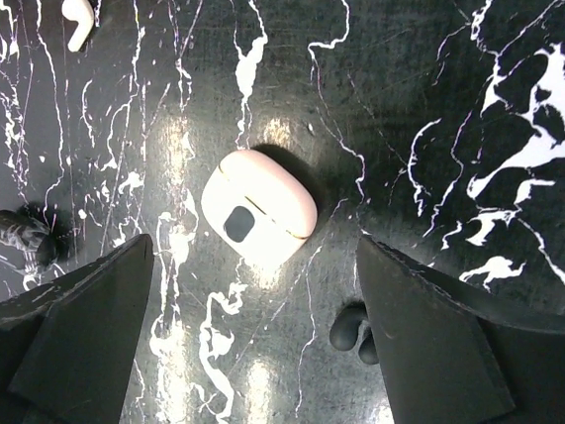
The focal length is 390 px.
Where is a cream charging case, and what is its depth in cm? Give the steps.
Location: (259, 210)
Edge pixels: (215, 169), (300, 246)
Size in the image = sqrt((300 - 215)^2 + (246 - 169)^2) = 115 px
Actual size: about 5.2 cm
Depth = focal length * actual size / size in the image = 390 * 5.2 / 115 = 17.6 cm
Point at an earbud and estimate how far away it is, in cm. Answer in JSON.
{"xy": [77, 8], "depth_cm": 21.0}
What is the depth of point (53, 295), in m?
0.087
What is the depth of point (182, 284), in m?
0.232
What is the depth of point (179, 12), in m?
0.192
